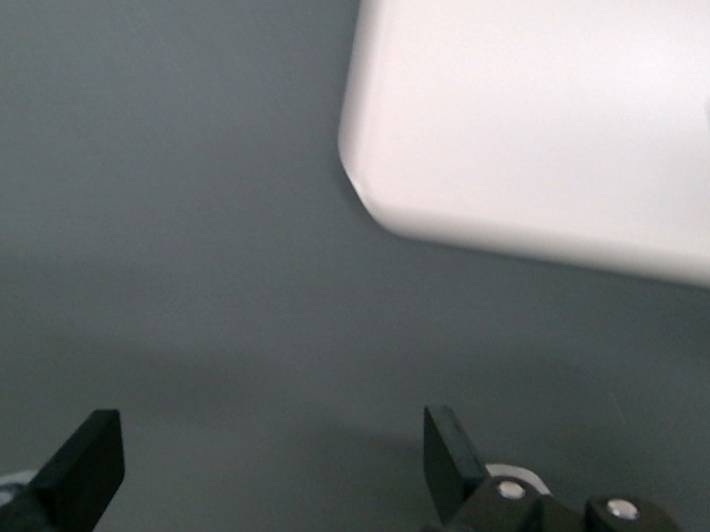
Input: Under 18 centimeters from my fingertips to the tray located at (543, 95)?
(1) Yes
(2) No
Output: (2)
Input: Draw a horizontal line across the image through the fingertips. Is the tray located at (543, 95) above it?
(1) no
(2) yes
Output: (2)
